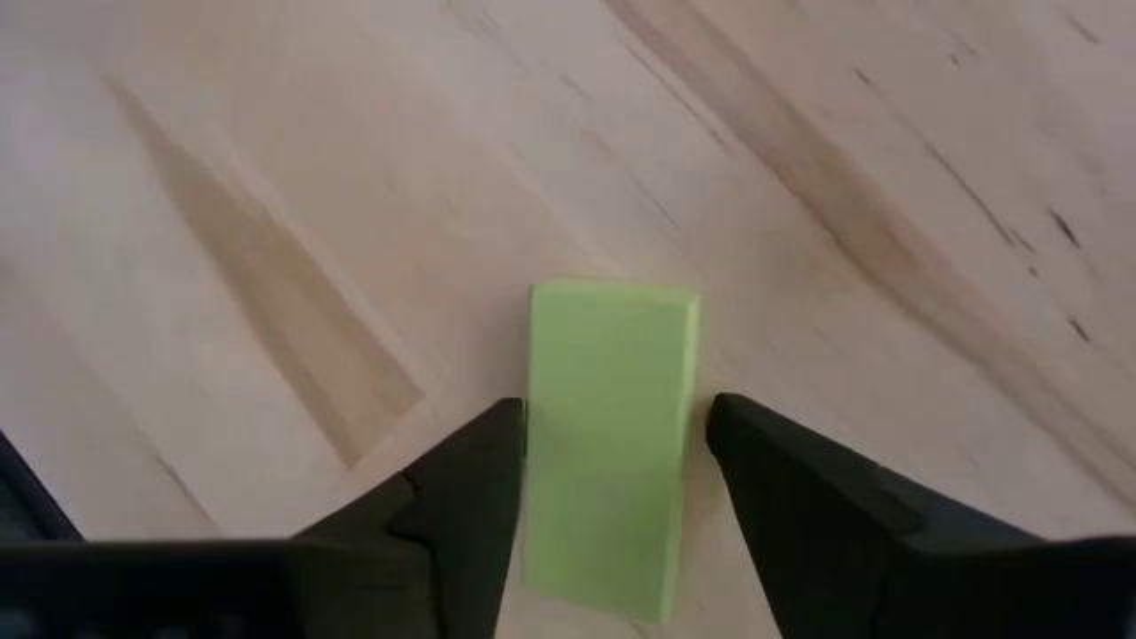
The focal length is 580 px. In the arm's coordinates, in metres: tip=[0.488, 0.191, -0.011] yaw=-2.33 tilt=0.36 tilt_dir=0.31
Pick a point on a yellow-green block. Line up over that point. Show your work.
Yellow-green block: at (604, 435)
Spot straight below the gripper: (634, 419)
Offset right in the picture: about -0.001 m
Offset up in the picture: about 0.001 m
Picture right, in the arm's axes = (cos(yaw), sin(yaw)) = (cos(-2.33), sin(-2.33)) = (-0.688, -0.725)
Picture up, in the arm's axes = (-sin(yaw), cos(yaw)) = (0.725, -0.688)
Move = offset right * picture right + offset up * picture up = -0.001 * (-0.688, -0.725) + 0.001 * (0.725, -0.688) = (0.001, 0.000) m
New position = tip + move = (0.488, 0.191) + (0.001, 0.000) = (0.489, 0.191) m
Distance to move = sqrt(0.001^2 + 0.000^2) = 0.001 m
Lined up already (within 0.02 m)? 0.001 < 0.02, so yes
